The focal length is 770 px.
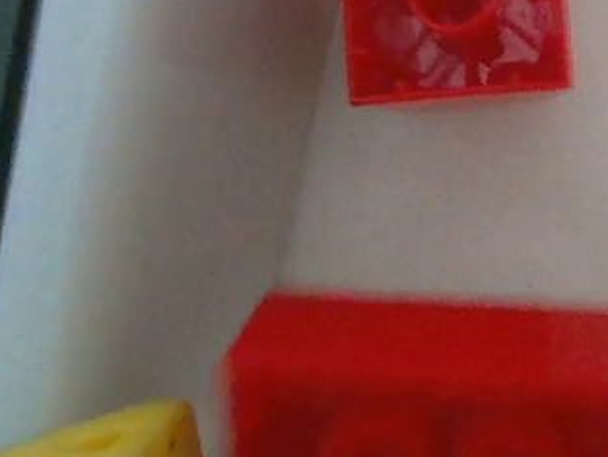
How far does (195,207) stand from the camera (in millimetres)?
115

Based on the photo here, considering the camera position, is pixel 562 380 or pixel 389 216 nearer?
pixel 562 380

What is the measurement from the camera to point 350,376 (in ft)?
0.27

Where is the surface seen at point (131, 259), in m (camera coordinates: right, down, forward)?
(-0.022, 0.004, 0.102)

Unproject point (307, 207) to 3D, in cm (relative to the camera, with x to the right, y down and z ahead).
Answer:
(0.1, -0.4, 15.6)

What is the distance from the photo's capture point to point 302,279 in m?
0.16

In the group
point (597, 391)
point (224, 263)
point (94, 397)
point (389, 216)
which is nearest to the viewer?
point (597, 391)

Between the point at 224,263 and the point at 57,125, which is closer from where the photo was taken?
the point at 57,125

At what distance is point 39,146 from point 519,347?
0.188ft

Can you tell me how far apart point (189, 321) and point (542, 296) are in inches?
2.66

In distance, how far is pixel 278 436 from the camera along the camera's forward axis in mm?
88

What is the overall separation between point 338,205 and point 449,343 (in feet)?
0.23

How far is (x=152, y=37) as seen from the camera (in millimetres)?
90

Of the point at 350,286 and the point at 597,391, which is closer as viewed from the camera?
the point at 597,391

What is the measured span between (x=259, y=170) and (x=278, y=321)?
0.04 m

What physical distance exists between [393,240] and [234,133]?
0.151 feet

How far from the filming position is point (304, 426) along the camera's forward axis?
87 millimetres

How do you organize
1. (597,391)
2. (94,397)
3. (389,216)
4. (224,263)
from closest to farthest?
(597,391), (94,397), (224,263), (389,216)

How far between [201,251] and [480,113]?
0.06m

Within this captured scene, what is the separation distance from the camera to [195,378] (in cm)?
13.0

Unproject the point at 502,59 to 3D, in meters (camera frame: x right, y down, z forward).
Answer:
(0.029, -0.025, 0.109)

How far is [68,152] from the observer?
3.32 inches

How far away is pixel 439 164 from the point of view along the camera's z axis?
0.15 m
